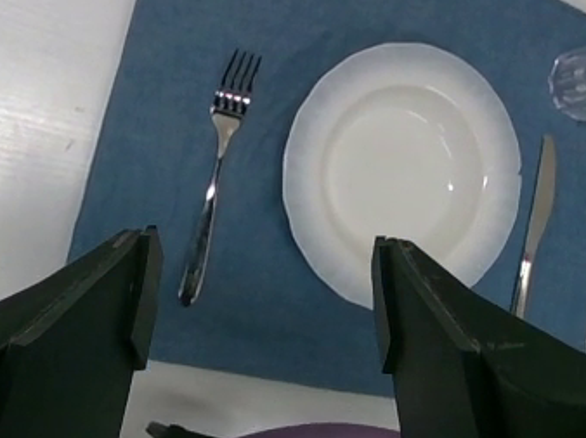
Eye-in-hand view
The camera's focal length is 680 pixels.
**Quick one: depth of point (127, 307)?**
134 mm

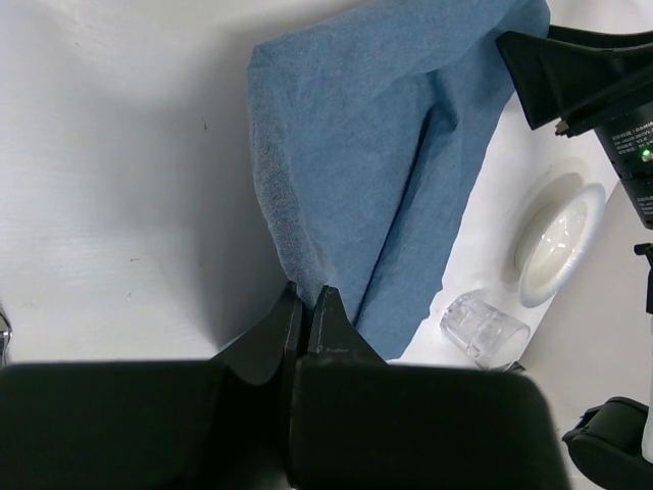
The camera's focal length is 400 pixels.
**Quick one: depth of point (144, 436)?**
31 mm

